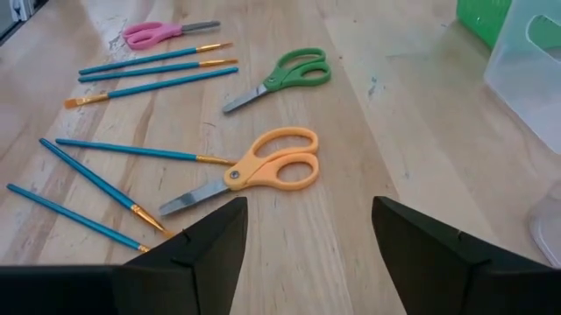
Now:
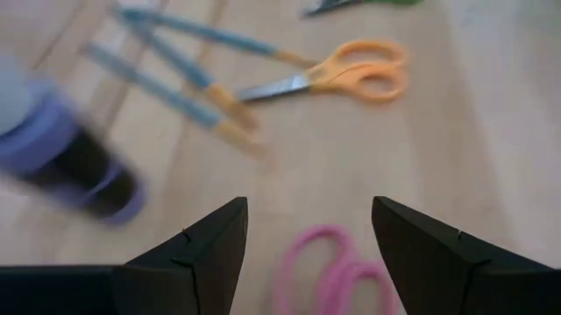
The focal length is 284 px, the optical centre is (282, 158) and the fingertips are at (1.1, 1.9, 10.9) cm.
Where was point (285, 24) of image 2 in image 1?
[206, 127]
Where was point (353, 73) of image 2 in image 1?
[270, 166]
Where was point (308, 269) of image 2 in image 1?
out of view
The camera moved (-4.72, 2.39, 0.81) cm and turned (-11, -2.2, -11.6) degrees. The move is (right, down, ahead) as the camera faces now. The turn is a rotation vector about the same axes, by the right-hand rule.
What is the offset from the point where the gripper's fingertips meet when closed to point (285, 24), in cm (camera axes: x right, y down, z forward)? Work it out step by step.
In image 1: (206, 127)
Lens distortion: small
Without the rotation = (206, 127) rotated by (11, 2.2, 11.6) degrees = (228, 56)
Parallax in x = 228 - 285 = -57 px
Pixels from centre = 228 - 282 = -54 px
Depth = (focal length × move right - pixels from centre × move ahead) / parallax = (284 × (-4.72) - (-54) × 0.81) / (-57) = (-1340.48 - (-43.74)) / (-57) = -1296.74 / (-57) = 22.7 cm
Right of the camera = (x - centre x) × depth / focal length = (285 - 282) × 22.7 / 284 = 0.2 cm
Down from the camera = (y - centre y) × depth / focal length = (24 - 158) × 22.7 / 284 = -10.7 cm
From the fingertips = (right, down, depth) - fingertips = (0.2, -10.7, 22.7) - (1.1, 1.9, 10.9) = (-0.9, -12.6, 11.8) cm
Between the fingers? no
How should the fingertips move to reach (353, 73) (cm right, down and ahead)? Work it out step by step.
In image 1: (270, 166)
Lens distortion: small
Without the rotation = (270, 166) rotated by (11, 2.2, 11.6) degrees = (285, 110)
Parallax in x = 285 - 353 = -68 px
Pixels from centre = 285 - 282 = 3 px
Depth = (focal length × move right - pixels from centre × move ahead) / parallax = (284 × (-4.72) - 3 × 0.81) / (-68) = (-1340.48 - 2.43) / (-68) = -1342.91 / (-68) = 19.7 cm
Right of the camera = (x - centre x) × depth / focal length = (353 - 282) × 19.7 / 284 = 4.9 cm
Down from the camera = (y - centre y) × depth / focal length = (73 - 158) × 19.7 / 284 = -5.9 cm
From the fingertips = (right, down, depth) - fingertips = (4.9, -5.9, 19.7) - (1.1, 1.9, 10.9) = (3.8, -7.8, 8.8) cm
Between the fingers? no
